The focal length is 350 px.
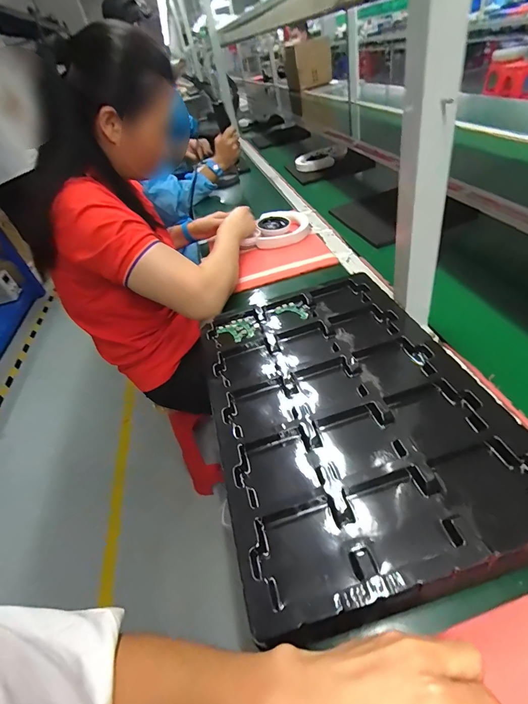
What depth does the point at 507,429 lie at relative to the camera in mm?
352

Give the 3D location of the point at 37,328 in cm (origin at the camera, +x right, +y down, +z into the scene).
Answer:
(-155.5, -16.4, 240.6)

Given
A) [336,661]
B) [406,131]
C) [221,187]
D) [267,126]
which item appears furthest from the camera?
[267,126]

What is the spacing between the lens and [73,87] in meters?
0.599

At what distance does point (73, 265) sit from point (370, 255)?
59.4cm

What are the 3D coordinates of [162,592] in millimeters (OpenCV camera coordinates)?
(-303, 714, 1045)

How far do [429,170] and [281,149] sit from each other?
1.540m

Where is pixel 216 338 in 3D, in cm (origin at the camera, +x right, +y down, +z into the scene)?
(-8.1, -2.3, 59.6)

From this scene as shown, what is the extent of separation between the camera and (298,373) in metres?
0.482

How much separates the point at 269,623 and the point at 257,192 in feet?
4.971

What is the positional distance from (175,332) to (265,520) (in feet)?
1.925

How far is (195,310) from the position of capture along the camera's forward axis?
683mm

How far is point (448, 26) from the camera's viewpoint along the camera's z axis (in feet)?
1.063

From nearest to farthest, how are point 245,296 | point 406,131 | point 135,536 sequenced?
1. point 406,131
2. point 245,296
3. point 135,536

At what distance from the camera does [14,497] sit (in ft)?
5.230

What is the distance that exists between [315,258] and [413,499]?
0.543 m

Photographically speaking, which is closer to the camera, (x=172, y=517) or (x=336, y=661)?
(x=336, y=661)

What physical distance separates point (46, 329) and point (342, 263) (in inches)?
89.42

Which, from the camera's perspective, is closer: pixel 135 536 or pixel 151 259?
pixel 151 259

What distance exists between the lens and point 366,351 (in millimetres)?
487

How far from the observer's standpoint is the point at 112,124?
0.599 metres

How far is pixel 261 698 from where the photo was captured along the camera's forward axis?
0.224 metres

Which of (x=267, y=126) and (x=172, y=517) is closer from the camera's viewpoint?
(x=172, y=517)
